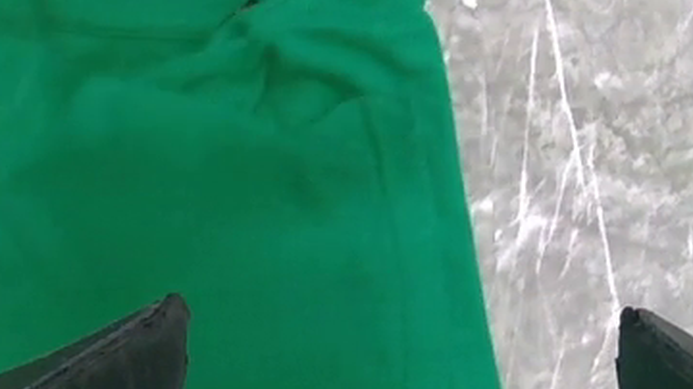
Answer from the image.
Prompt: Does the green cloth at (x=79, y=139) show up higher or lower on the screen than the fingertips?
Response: higher

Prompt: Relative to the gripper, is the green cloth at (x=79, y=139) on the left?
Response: yep

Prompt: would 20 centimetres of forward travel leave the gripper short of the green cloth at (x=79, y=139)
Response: nope

